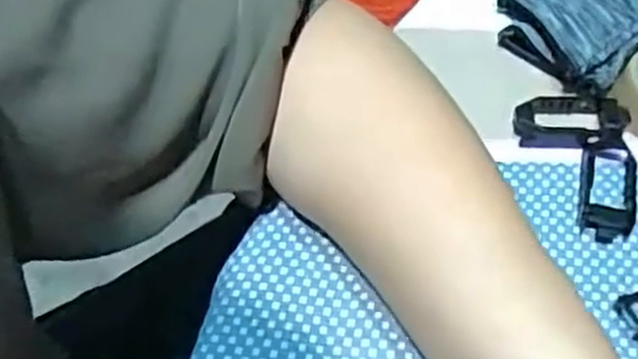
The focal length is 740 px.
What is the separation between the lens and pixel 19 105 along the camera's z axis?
0.221 meters

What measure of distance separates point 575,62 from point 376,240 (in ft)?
0.487

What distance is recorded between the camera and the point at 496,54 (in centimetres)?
37.4

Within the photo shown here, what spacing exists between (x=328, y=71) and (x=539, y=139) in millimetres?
106

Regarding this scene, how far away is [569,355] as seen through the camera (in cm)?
20.1

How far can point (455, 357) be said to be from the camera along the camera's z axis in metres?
0.225

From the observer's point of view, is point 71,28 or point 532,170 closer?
point 71,28

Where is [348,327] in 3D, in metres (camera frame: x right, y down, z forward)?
(0.012, 0.057, 0.285)

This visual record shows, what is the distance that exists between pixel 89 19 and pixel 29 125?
4.2 centimetres

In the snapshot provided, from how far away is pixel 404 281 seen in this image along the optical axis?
9.66 inches

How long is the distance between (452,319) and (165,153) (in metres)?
0.119

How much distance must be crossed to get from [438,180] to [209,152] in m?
0.086

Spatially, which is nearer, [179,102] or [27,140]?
[27,140]

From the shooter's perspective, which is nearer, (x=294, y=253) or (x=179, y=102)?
(x=179, y=102)

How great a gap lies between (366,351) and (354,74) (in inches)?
4.16

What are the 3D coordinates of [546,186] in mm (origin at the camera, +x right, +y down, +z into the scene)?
(100, 3, 318)

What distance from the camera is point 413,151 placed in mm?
261

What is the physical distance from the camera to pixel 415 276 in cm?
23.8

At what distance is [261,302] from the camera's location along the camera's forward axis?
294 mm

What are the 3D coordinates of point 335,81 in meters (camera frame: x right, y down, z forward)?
(0.007, -0.038, 0.284)

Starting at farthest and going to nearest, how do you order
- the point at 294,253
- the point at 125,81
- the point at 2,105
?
the point at 294,253 → the point at 125,81 → the point at 2,105

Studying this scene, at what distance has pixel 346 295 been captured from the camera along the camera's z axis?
293mm

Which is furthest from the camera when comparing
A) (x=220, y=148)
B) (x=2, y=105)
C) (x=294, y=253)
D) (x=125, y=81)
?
(x=294, y=253)
